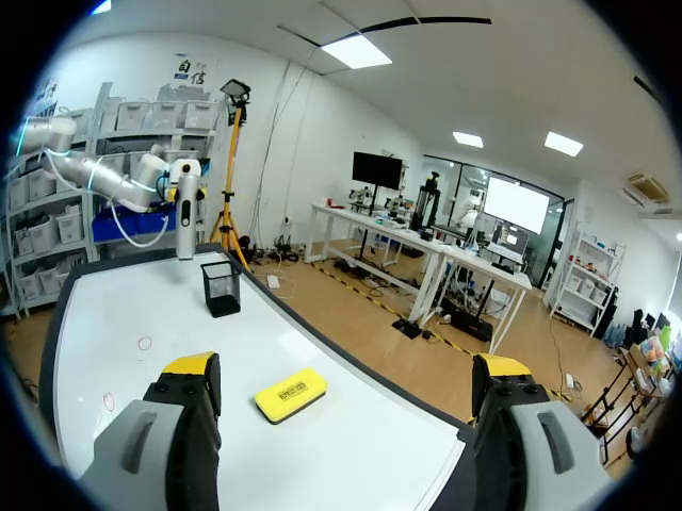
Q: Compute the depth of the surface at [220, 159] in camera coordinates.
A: It's about 1.98 metres away.
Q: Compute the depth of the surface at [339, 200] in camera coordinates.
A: It's about 3.69 metres away.
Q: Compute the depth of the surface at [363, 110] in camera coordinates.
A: It's about 3.36 metres away.
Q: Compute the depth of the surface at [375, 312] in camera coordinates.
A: It's about 2.06 metres away.
